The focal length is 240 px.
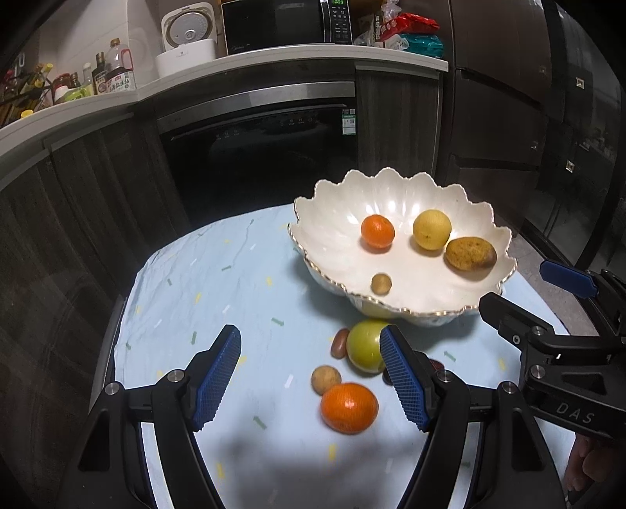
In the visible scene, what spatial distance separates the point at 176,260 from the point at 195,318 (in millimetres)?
134

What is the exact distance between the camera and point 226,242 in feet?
1.205

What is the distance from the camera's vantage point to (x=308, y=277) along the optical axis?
0.993 ft

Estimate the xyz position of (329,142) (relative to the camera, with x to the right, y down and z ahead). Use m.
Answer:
(0.060, -0.380, 0.674)

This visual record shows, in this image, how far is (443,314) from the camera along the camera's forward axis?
16.3 centimetres

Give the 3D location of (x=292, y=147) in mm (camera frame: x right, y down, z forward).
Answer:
(-53, -357, 662)

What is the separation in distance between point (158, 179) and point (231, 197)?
0.251m

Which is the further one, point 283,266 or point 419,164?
point 419,164

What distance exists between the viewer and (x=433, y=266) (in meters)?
0.285

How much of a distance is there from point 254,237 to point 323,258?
135mm

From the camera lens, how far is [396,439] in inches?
6.07

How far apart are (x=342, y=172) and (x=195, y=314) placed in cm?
66.0

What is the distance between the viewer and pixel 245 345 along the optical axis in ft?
0.772

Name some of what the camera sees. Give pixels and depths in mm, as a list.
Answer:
- white scalloped bowl (336,235): 338 mm
- blue-clothed worktop (219,282): 304 mm
- small brown fruit (326,378): 187 mm
- small tan fruit (381,283): 252 mm
- red date (339,343): 219 mm
- yellow fruit (431,229): 275 mm

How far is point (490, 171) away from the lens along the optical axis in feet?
2.280

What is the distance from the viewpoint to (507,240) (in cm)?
22.3

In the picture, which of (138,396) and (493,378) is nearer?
(138,396)

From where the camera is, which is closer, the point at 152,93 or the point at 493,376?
the point at 493,376
